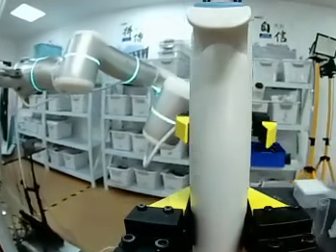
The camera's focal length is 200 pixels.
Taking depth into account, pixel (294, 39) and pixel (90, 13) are 3.32 meters apart.
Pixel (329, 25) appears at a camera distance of 1.81 meters.
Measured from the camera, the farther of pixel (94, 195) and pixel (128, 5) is pixel (128, 5).
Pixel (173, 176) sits 2.15 meters from the camera.
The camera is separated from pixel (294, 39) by 2.03 meters.
